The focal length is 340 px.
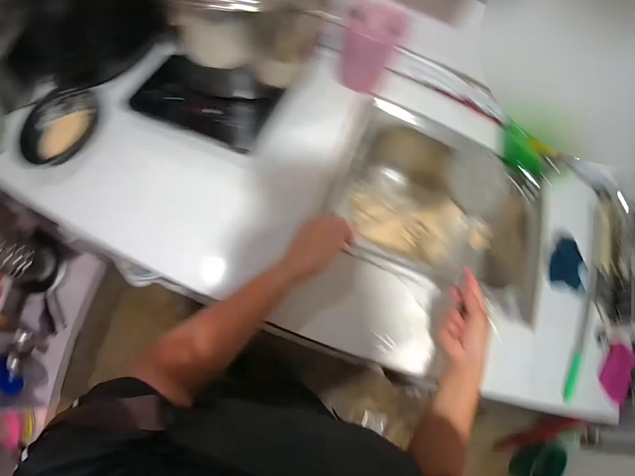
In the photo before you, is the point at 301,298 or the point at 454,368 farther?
the point at 301,298

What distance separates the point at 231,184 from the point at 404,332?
0.378m

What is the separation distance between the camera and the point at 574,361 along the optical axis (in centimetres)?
51.0

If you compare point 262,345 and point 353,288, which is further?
point 262,345

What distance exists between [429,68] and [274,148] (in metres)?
0.388

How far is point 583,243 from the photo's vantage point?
59.3cm

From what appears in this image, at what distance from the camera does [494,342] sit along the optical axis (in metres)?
0.526

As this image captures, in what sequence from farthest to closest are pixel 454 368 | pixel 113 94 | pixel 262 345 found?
pixel 262 345, pixel 113 94, pixel 454 368

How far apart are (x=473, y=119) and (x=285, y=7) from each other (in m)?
0.477

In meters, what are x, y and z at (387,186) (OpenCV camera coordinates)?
(0.166, -0.122, 0.788)

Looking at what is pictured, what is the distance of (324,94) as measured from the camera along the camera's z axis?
62.8 cm

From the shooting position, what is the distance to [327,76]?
64.1cm

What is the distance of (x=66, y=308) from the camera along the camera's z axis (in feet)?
3.569

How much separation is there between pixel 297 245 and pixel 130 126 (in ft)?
1.211

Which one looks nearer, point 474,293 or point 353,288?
point 474,293

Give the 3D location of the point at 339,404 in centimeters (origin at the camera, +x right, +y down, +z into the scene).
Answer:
(8.6, 65.0, 120.9)

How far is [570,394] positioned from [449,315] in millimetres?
380

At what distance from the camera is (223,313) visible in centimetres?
36.3

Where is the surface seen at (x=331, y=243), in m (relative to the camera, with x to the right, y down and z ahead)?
(0.018, 0.007, 0.451)

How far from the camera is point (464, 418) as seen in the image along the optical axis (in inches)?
15.10

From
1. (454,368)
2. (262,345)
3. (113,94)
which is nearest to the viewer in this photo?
(454,368)

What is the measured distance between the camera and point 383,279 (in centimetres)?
52.9

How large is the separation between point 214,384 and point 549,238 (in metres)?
0.916
